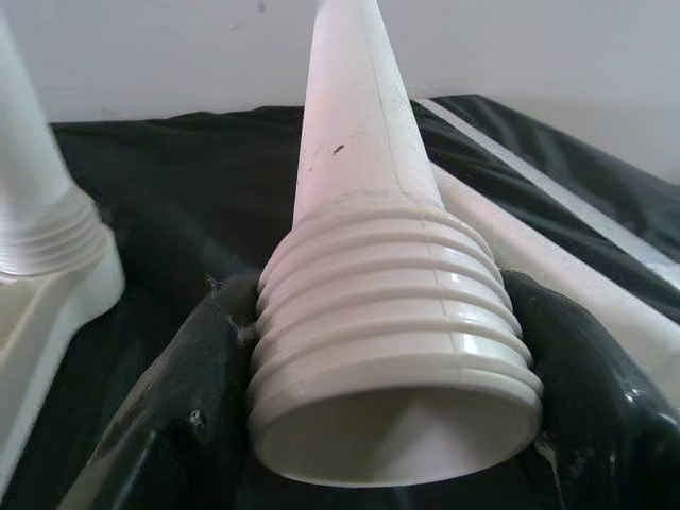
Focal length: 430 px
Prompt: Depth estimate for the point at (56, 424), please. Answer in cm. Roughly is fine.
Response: Approximately 17 cm

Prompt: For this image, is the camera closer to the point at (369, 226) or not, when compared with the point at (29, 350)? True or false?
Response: True

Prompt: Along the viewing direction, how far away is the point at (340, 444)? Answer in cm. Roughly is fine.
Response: Approximately 8 cm

